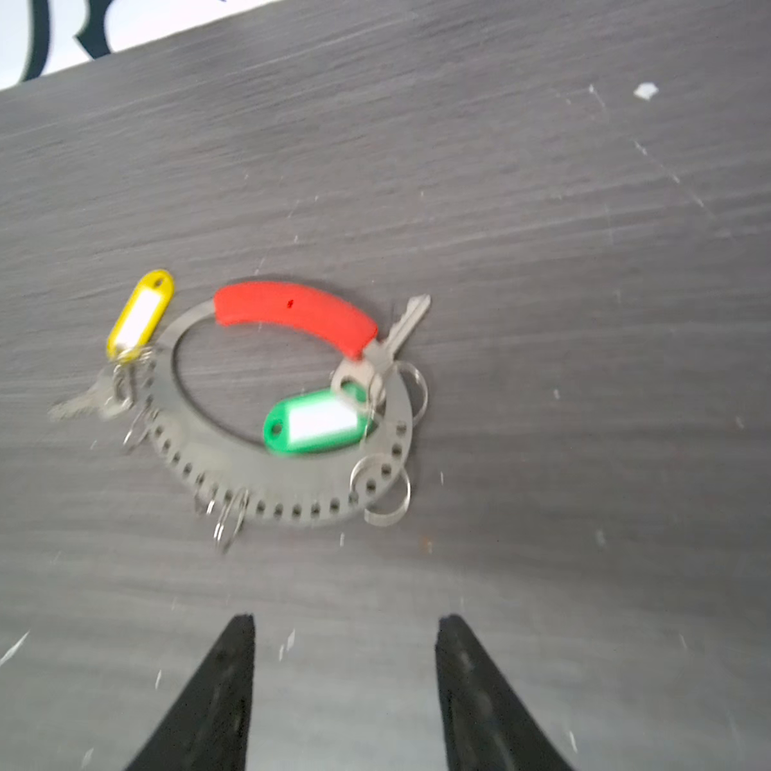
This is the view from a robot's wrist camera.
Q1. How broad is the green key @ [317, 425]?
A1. 0.024 m

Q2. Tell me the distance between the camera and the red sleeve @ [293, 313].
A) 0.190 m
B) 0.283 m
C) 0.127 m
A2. A) 0.190 m

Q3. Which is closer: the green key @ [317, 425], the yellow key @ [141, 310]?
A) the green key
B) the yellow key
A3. A) the green key

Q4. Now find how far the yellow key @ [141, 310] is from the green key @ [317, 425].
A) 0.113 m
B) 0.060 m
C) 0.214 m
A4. A) 0.113 m

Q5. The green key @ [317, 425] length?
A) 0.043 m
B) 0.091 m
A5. A) 0.043 m

